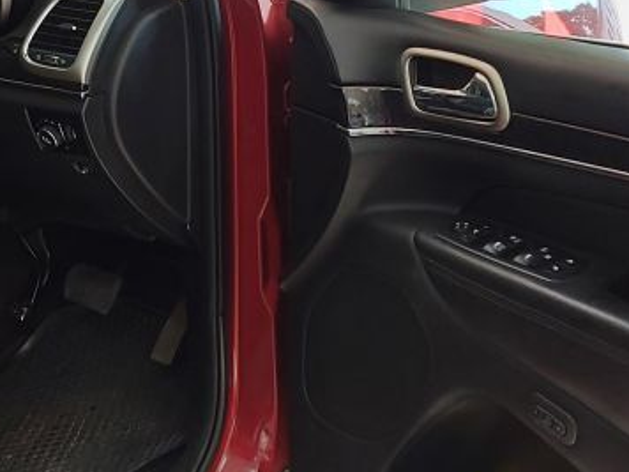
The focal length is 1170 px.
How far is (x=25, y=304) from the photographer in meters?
2.24

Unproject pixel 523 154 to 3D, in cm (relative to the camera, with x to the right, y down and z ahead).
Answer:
(23, -9, 131)

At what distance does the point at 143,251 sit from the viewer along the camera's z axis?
7.11ft

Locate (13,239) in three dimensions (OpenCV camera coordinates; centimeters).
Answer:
(-59, 1, 225)

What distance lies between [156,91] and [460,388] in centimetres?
60

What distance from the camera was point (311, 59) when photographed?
146 centimetres

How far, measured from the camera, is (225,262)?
1.56 meters

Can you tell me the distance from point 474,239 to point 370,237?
145mm

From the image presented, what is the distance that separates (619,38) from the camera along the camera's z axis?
1336 millimetres

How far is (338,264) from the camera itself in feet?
4.90

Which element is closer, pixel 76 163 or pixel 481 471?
pixel 481 471

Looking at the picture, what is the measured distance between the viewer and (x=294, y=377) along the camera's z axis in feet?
5.23

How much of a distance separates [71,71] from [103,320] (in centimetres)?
68

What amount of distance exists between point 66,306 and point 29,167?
0.44 metres

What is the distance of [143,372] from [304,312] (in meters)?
0.64

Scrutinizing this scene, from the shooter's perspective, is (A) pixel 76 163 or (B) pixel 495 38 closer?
(B) pixel 495 38

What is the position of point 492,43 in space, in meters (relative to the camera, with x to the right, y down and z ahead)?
(0.20, -0.22, 1.35)

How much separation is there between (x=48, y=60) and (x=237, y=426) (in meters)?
0.60

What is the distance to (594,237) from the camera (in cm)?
130

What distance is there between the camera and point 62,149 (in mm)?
1779

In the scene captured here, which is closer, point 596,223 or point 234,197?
point 596,223
